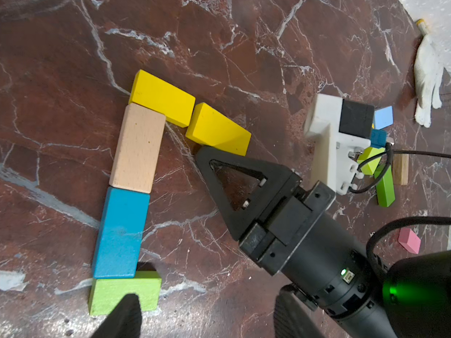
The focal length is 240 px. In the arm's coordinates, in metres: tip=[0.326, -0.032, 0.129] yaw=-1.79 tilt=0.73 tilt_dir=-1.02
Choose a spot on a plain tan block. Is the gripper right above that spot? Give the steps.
Plain tan block: at (138, 148)
Where the gripper would land: (133, 242)
Error right in the image ≈ 0.003 m
Error up in the image ≈ 0.065 m
Image right, in the arm's axes = (cos(yaw), sin(yaw)) = (cos(-1.79), sin(-1.79)) = (-0.217, -0.976)
Image up, in the arm's axes = (-sin(yaw), cos(yaw)) = (0.976, -0.217)
Move = error right × image right + error up × image up = 0.003 × (-0.217, -0.976) + 0.065 × (0.976, -0.217) = (0.063, -0.017) m
New position = tip + move = (0.326, -0.032) + (0.063, -0.017) = (0.389, -0.049) m
Length of the move = √(0.063² + (-0.017)²) = 0.065 m
Lined up (within 0.02 m)? 0.065 ≥ 0.02, so no
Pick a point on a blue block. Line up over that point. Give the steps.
Blue block: at (121, 231)
Where the gripper would land: (133, 242)
Error right in the image ≈ -0.009 m
Error up in the image ≈ 0.008 m
Image right, in the arm's axes = (cos(yaw), sin(yaw)) = (cos(-1.79), sin(-1.79)) = (-0.217, -0.976)
Image up, in the arm's axes = (-sin(yaw), cos(yaw)) = (0.976, -0.217)
Move = error right × image right + error up × image up = -0.009 × (-0.217, -0.976) + 0.008 × (0.976, -0.217) = (0.010, 0.007) m
New position = tip + move = (0.326, -0.032) + (0.010, 0.007) = (0.336, -0.025) m
Length of the move = √(0.010² + 0.007²) = 0.012 m
Lined up already (within 0.02 m)? 0.012 < 0.02, so yes
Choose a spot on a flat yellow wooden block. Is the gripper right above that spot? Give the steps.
Flat yellow wooden block: at (217, 127)
Where the gripper would land: (133, 242)
Error right in the image ≈ 0.074 m
Error up in the image ≈ 0.086 m
Image right, in the arm's axes = (cos(yaw), sin(yaw)) = (cos(-1.79), sin(-1.79)) = (-0.217, -0.976)
Image up, in the arm's axes = (-sin(yaw), cos(yaw)) = (0.976, -0.217)
Move = error right × image right + error up × image up = 0.074 × (-0.217, -0.976) + 0.086 × (0.976, -0.217) = (0.068, -0.091) m
New position = tip + move = (0.326, -0.032) + (0.068, -0.091) = (0.394, -0.123) m
Length of the move = √(0.068² + (-0.091)²) = 0.114 m
Lined up (within 0.02 m)? 0.114 ≥ 0.02, so no
